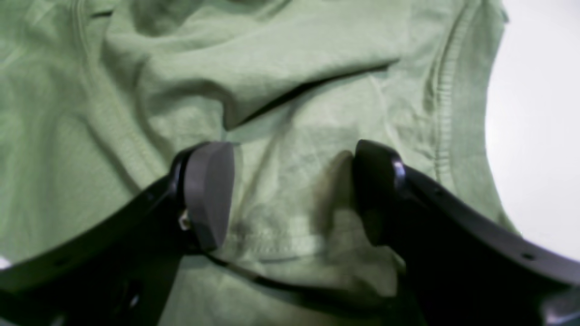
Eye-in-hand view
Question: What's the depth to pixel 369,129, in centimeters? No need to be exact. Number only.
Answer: 11

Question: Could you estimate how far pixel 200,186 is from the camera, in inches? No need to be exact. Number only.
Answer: 3

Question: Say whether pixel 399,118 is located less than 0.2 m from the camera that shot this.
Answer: yes

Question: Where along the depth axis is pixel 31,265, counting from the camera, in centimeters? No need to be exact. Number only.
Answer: 5

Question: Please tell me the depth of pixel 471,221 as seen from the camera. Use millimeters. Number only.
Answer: 60

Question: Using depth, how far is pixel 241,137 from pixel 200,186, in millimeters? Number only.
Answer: 41

